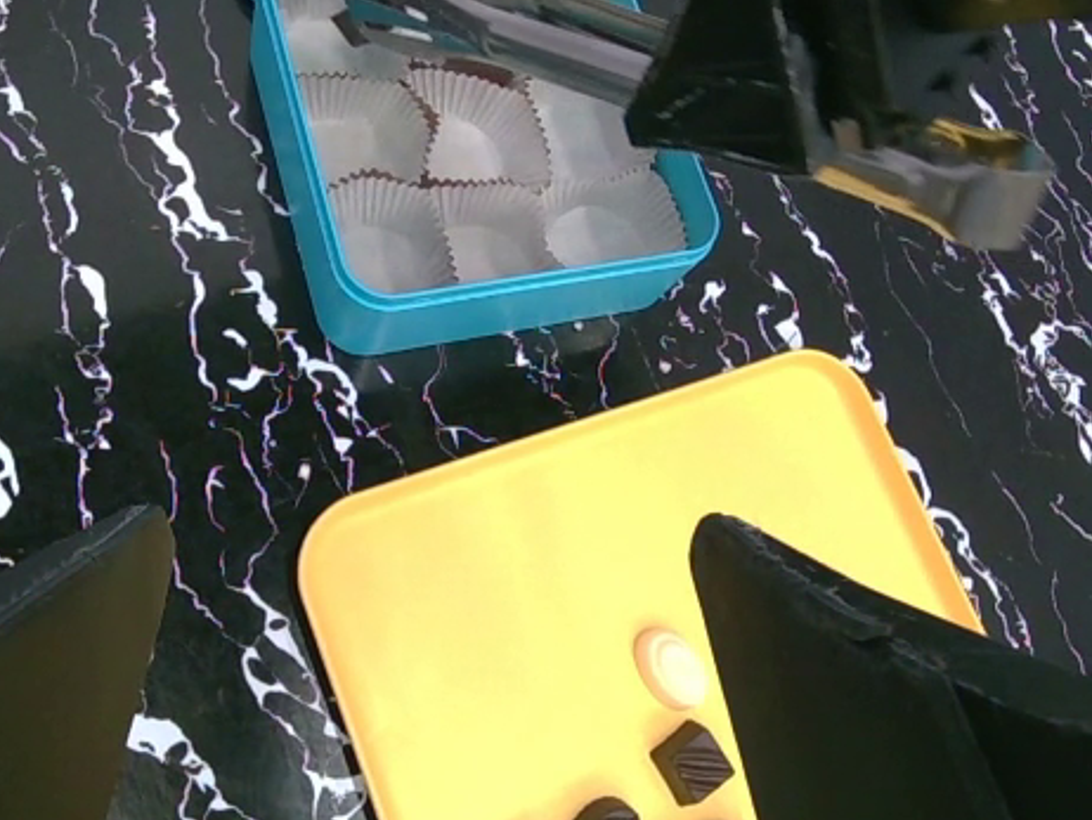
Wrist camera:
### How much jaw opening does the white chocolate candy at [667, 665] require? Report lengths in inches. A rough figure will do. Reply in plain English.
The true width of the white chocolate candy at [667, 665] is 1 inch.

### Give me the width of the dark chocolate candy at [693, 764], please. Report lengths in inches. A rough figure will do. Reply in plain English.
The dark chocolate candy at [693, 764] has a width of 1 inch.

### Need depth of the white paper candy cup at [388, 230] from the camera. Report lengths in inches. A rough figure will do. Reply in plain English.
The white paper candy cup at [388, 230] appears at a camera distance of 17 inches.

